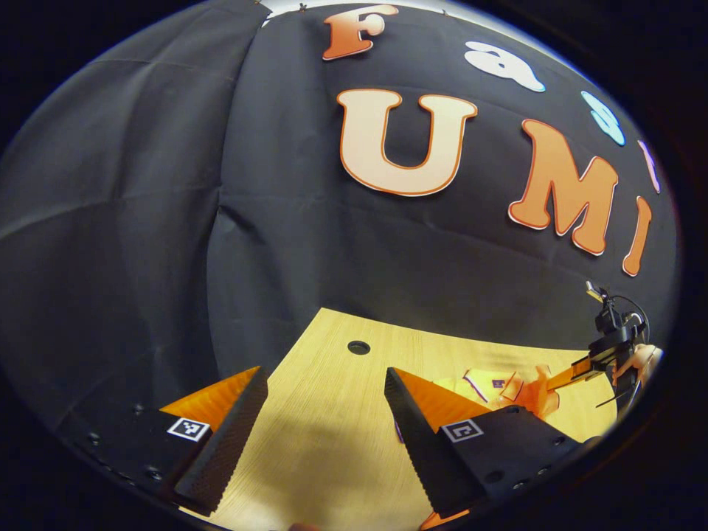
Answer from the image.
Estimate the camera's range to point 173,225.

Approximately 15.9 inches

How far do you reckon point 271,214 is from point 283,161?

Approximately 6.5 inches

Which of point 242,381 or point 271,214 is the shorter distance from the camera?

Point 242,381

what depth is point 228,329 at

Approximately 24.6 inches

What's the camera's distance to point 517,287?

Approximately 21.2 inches

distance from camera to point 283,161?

Approximately 21.1 inches

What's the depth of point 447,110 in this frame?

Approximately 16.4 inches

